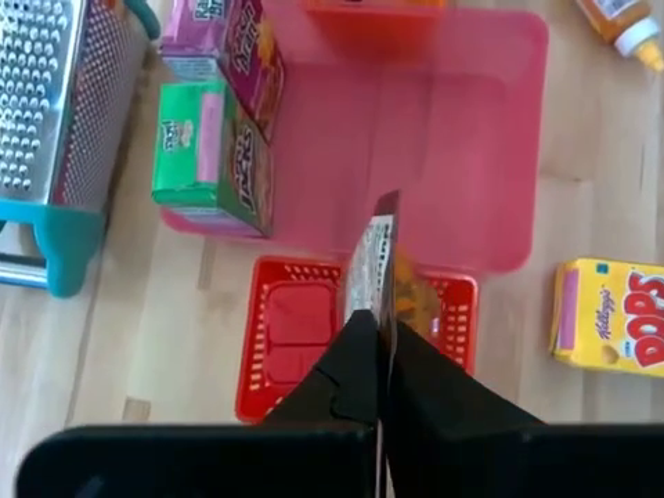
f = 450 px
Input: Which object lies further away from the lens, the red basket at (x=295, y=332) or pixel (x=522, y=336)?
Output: Pixel (x=522, y=336).
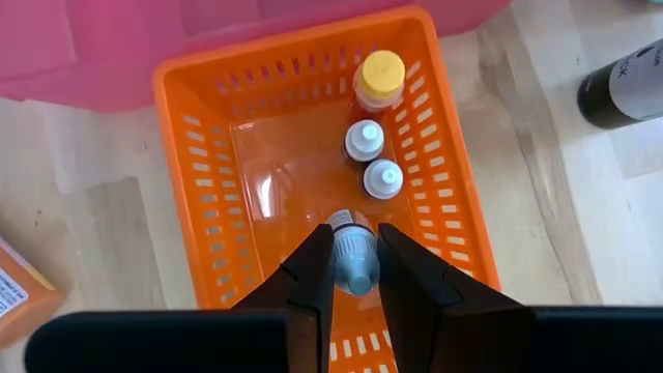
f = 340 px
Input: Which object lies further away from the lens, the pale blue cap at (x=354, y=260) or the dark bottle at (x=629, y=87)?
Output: The dark bottle.
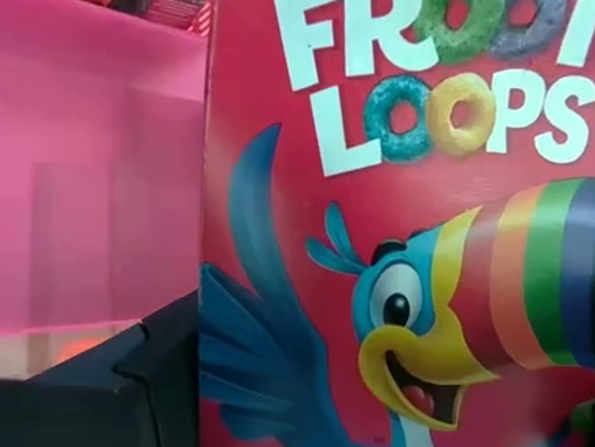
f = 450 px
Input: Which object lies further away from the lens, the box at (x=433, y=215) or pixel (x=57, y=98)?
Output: Pixel (x=57, y=98).
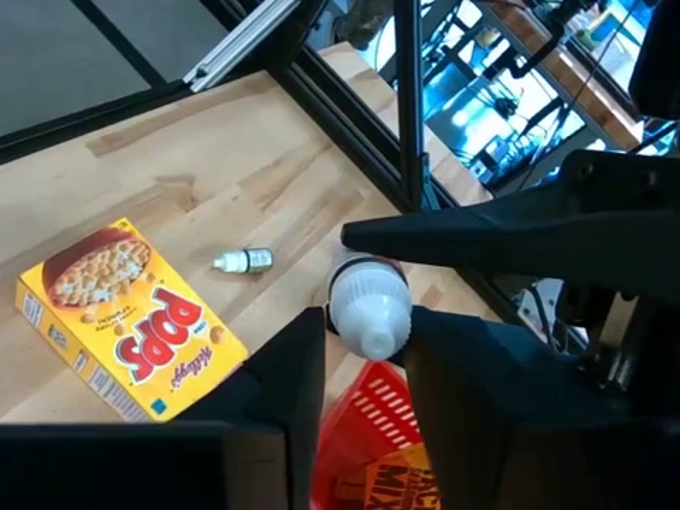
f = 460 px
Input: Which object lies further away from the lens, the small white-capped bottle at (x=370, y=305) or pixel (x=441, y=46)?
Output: Pixel (x=441, y=46).
